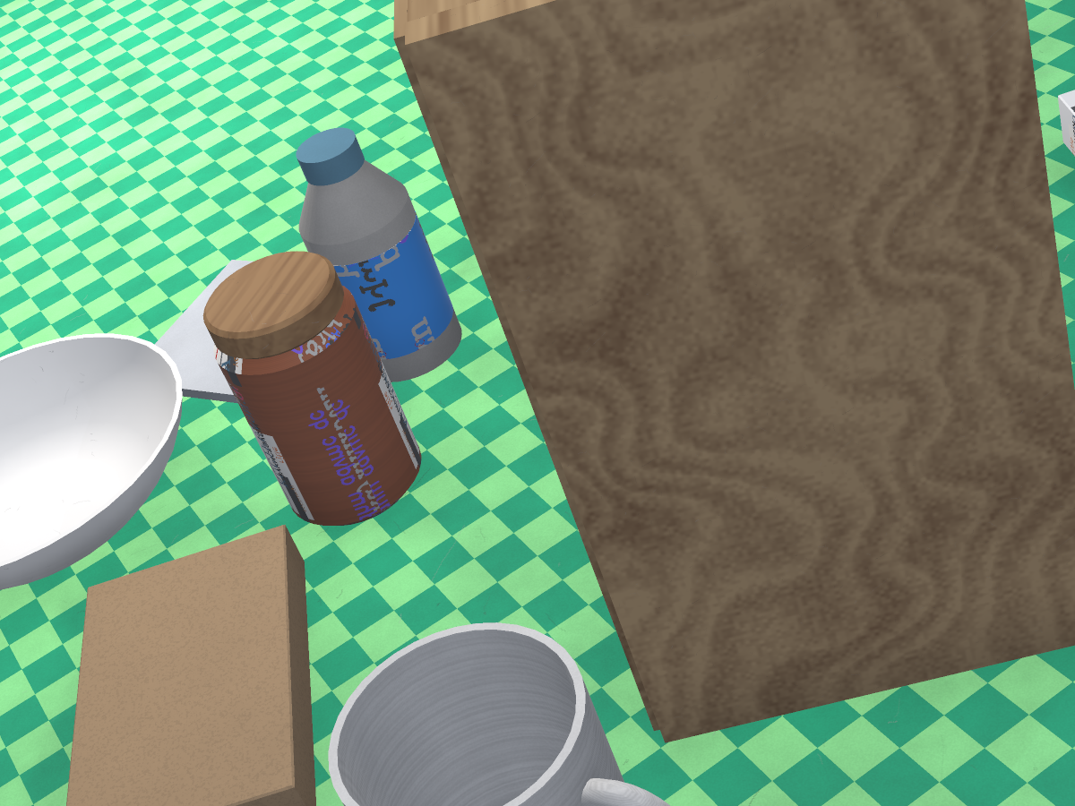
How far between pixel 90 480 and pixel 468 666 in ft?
1.226

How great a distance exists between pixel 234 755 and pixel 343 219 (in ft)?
0.894

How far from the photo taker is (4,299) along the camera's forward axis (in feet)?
3.532

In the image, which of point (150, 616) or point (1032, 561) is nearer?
point (1032, 561)

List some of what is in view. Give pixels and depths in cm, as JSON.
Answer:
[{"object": "jar", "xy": [313, 388], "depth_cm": 75.9}]

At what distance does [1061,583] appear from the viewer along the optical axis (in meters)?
0.622

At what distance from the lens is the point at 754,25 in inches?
19.04

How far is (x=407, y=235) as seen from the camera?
0.852 m

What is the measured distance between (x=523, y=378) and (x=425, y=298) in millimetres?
316

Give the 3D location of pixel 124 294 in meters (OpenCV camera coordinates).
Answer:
(-0.245, -0.064, 1.039)

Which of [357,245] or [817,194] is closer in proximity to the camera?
[817,194]

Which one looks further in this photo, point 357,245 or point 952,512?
point 357,245

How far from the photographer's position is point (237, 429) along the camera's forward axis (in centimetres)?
89.9

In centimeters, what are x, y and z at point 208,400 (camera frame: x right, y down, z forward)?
(-17.4, -0.1, 92.7)

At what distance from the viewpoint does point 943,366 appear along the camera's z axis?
56.0 cm

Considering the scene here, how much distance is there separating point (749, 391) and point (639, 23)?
135 mm

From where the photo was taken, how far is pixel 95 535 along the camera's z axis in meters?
0.809

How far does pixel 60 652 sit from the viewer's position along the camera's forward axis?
80.4 centimetres
